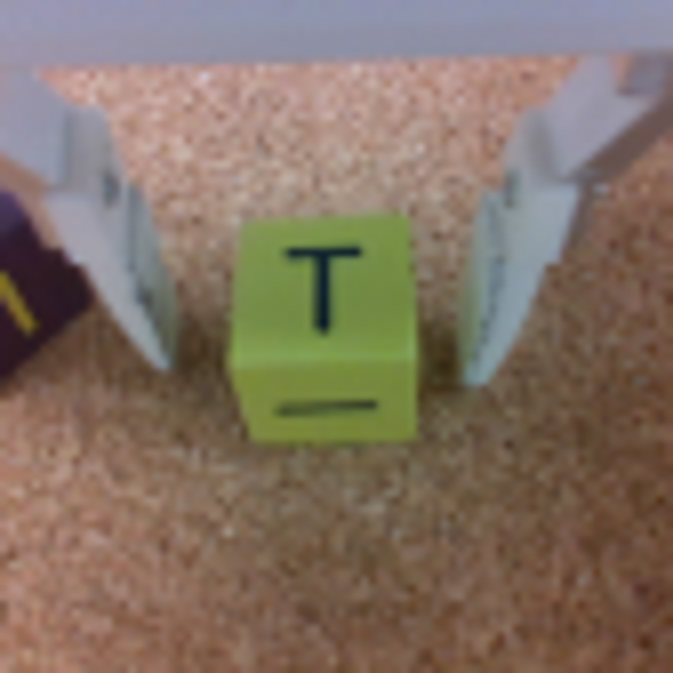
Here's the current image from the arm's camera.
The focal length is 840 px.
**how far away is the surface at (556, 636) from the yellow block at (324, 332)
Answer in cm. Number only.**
8.1

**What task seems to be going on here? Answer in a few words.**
Picking up or placing a lettered block

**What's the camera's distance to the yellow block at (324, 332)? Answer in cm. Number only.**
19.4

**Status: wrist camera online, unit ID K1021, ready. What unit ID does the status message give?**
K1021

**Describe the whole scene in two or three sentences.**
A yellow-green block with a dark letter T on top and a dark line on its front face sits on a speckled brown, cork-like surface. Two pale gripper fingers reach down on either side of it. Part of a dark purple block with a yellow mark shows at the left edge.

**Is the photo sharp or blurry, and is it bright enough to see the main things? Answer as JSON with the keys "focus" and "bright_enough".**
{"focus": "blurry", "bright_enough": true}

